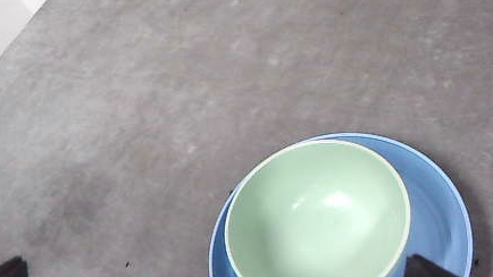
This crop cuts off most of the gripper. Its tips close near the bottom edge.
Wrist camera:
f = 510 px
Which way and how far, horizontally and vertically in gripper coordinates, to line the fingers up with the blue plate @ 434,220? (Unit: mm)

Move the gripper 162 millimetres right and 116 millimetres down.

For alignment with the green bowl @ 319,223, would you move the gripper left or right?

Looks like right.

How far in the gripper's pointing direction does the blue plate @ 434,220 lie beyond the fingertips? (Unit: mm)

233 millimetres in the pointing direction.

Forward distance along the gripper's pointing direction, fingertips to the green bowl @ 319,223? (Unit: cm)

About 27.2 centimetres.

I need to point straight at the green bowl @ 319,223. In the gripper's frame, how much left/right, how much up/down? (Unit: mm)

Aligning the claw with the green bowl @ 319,223 in the gripper's frame takes 86 millimetres right and 140 millimetres down.

